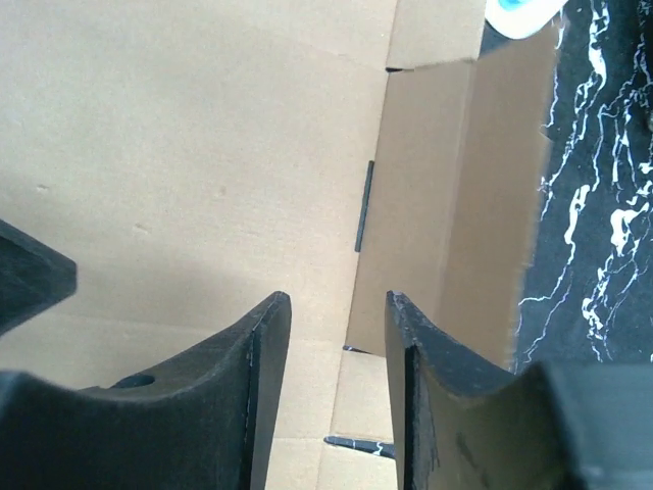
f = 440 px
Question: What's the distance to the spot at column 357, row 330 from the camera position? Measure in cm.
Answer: 28.2

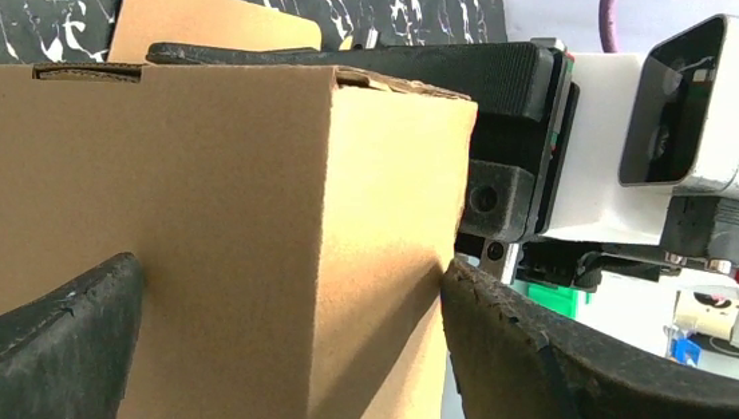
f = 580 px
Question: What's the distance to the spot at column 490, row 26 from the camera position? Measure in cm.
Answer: 69.3

